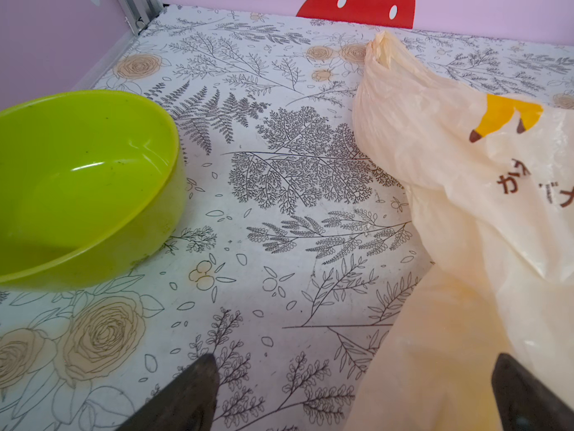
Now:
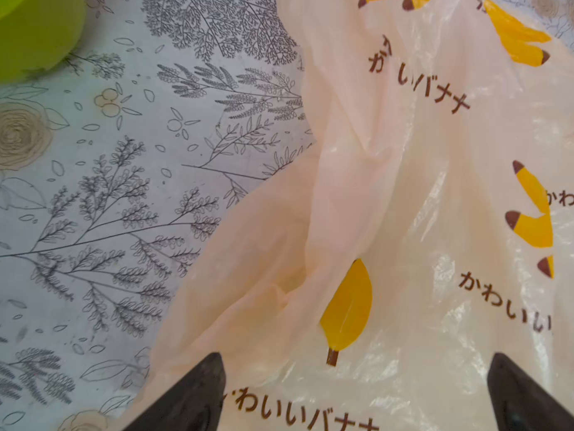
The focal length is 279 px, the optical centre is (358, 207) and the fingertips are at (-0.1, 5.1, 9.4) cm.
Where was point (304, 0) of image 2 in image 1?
[413, 146]
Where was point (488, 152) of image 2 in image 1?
out of view
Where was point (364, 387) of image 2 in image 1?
out of view
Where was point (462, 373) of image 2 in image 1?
out of view
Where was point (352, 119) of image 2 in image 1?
[516, 245]
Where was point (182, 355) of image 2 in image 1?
out of view
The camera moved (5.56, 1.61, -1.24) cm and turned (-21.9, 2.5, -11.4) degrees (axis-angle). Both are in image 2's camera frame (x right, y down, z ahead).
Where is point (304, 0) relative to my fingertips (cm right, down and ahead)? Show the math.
Match in image 1: (413, 146)
Lens distortion: small
With the camera's turn undone = (413, 146) rotated by (21.9, -2.5, 11.4) degrees = (433, 33)
Parallax in x = 433 - 304 = 129 px
Pixels from centre = 433 - 358 = 75 px
Depth = (focal length * move right - pixels from centre * move ahead) / parallax = (279 * 5.56 - 75 * (-1.24)) / 129 = (1551.24 - (-93)) / 129 = 1644.24 / 129 = 12.7 cm
Right of the camera ~ -2.4 cm
Down from the camera ~ -8.8 cm
From the fingertips = (right, down, depth) - fingertips = (-2.4, -8.8, 12.7) - (-0.1, 5.1, 9.4) = (-2.3, -13.9, 3.3) cm
Between the fingers? no
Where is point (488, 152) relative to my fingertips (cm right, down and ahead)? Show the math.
Match in image 1: out of view, so can't triangulate
Depth ~ 13.2 cm
Right of the camera = (x - centre x) * depth / focal length = (488 - 358) * 13.2 / 279 = 6.2 cm
Down from the camera = (y - centre y) * depth / focal length = (152 - 207) * 13.2 / 279 = -2.6 cm
From the fingertips = (right, down, depth) - fingertips = (6.2, -2.6, 13.2) - (-0.1, 5.1, 9.4) = (6.3, -7.7, 3.8) cm
Between the fingers? no
